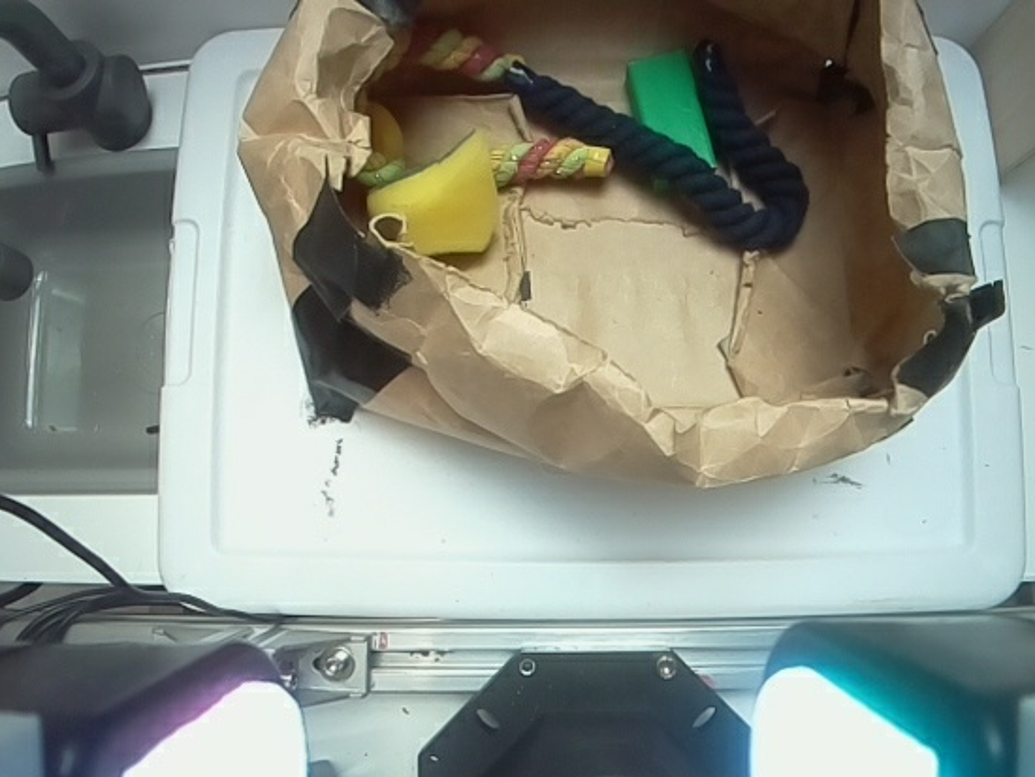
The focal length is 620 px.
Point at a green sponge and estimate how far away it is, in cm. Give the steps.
Location: (668, 102)
Endpoints: (643, 124), (700, 108)
Apparent span = sqrt((700 - 643)**2 + (124 - 108)**2) = 59 px
True span ~ 2.7 cm
Distance = focal length * true span / apparent span = 620 * 2.7 / 59 = 28.4 cm
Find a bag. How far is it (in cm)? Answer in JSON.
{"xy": [559, 356], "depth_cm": 18.7}
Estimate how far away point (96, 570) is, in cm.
29.6
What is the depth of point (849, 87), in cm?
26.7
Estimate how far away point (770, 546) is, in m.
0.286
